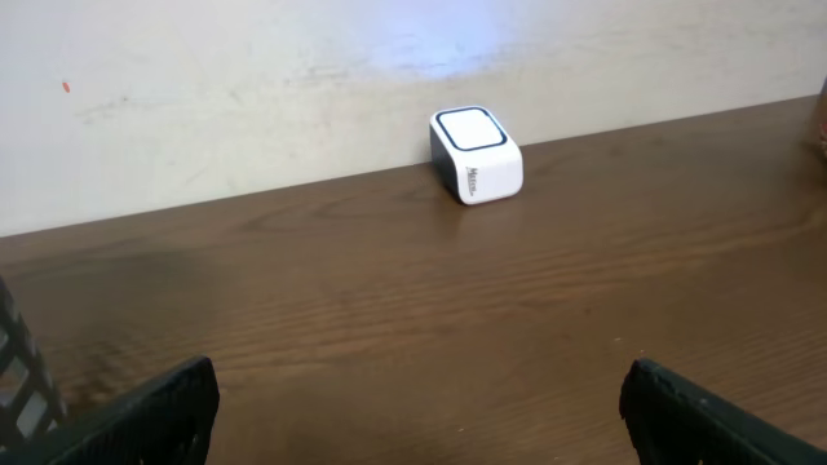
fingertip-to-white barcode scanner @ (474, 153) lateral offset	Right: 6.8 centimetres
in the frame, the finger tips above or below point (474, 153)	Below
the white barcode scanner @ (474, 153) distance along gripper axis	41.7 centimetres
